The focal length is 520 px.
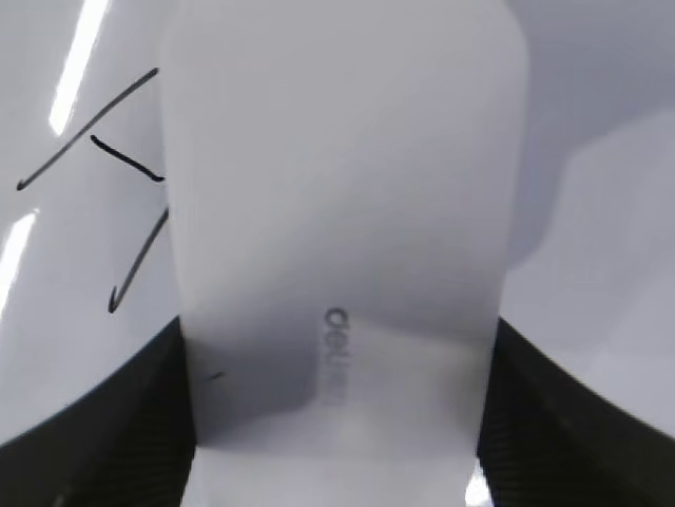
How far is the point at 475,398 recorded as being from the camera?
0.106 meters

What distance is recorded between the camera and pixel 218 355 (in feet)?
0.338

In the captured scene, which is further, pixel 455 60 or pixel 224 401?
pixel 224 401

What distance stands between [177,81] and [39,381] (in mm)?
200

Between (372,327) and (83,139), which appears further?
(83,139)

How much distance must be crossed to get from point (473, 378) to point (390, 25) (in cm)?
6.8

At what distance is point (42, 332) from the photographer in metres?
0.221

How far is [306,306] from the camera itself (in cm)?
9.8

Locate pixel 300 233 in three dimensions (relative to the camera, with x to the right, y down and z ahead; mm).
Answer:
(-7, 0, 93)

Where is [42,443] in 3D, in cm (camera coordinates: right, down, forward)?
(-4.0, 2.8, 7.1)

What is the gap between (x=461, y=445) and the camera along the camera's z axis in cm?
11.1

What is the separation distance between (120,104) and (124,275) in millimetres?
67

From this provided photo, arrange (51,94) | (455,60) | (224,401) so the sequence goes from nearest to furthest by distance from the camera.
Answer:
1. (455,60)
2. (224,401)
3. (51,94)

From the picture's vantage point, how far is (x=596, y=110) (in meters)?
0.168

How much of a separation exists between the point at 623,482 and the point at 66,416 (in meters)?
0.076

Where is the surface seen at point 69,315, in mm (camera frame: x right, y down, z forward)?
(-113, 34, 217)

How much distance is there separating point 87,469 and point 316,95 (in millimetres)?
63

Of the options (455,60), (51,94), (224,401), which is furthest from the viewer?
(51,94)

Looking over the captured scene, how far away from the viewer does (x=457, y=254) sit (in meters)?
0.095

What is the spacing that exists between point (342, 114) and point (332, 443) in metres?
0.068

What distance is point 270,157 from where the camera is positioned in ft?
0.292

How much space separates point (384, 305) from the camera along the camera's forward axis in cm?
9.8

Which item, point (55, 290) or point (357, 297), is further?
point (55, 290)
